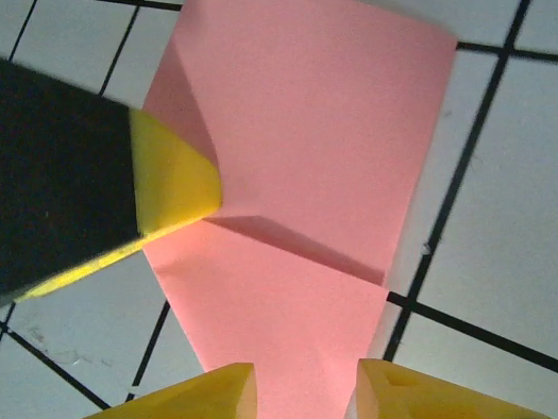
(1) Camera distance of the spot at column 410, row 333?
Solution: The estimated depth of the spot at column 410, row 333 from the camera is 14.6 centimeters.
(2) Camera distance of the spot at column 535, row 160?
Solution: The estimated depth of the spot at column 535, row 160 from the camera is 14.1 centimeters.
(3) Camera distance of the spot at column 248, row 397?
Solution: The estimated depth of the spot at column 248, row 397 from the camera is 8.3 centimeters.
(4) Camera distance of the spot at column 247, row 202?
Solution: The estimated depth of the spot at column 247, row 202 from the camera is 18.3 centimeters.
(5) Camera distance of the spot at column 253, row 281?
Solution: The estimated depth of the spot at column 253, row 281 from the camera is 17.4 centimeters.
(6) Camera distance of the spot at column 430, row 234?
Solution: The estimated depth of the spot at column 430, row 234 from the camera is 15.1 centimeters.
